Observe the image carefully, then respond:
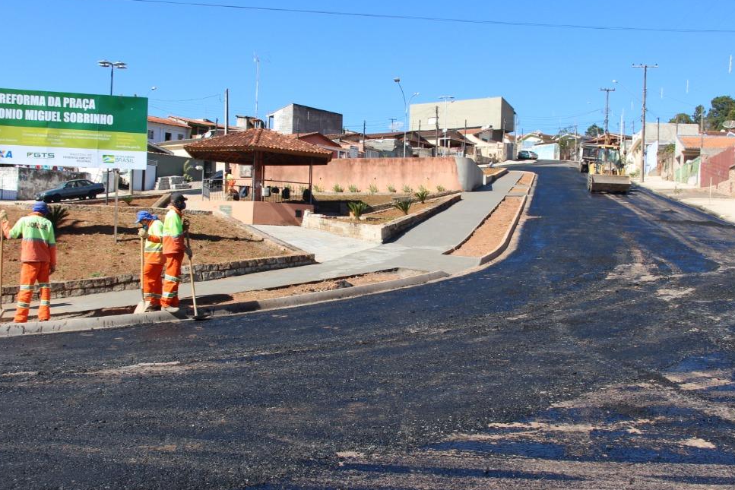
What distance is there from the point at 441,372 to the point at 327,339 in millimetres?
2232

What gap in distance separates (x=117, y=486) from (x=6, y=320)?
8051 mm

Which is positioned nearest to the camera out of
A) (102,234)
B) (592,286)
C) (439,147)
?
(592,286)

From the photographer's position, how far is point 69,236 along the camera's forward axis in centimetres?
1719

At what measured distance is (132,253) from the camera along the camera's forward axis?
16497mm

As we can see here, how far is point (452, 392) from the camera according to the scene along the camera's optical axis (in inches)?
265

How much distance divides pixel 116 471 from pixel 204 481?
63cm

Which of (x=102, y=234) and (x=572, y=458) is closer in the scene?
(x=572, y=458)

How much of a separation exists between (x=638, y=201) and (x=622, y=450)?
32.8 meters

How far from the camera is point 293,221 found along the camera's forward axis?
27.3 metres

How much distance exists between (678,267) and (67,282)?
12.9 m

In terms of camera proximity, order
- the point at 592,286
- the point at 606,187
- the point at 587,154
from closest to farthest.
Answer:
the point at 592,286
the point at 606,187
the point at 587,154

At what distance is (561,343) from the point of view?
8.98m

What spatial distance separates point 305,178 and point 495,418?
3859 centimetres

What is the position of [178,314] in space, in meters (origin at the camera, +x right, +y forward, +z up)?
(-2.90, 11.28, -1.06)

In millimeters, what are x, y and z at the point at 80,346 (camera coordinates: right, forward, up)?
(-3538, 9091, -1258)

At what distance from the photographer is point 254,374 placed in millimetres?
7466

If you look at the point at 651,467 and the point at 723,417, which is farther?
the point at 723,417

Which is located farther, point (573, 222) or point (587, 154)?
point (587, 154)

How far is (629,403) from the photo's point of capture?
20.7 ft

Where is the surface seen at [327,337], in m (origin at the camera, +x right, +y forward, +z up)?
(-0.51, 9.49, -1.21)

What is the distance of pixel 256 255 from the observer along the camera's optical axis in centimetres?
1749

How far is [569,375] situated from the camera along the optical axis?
7.30 metres
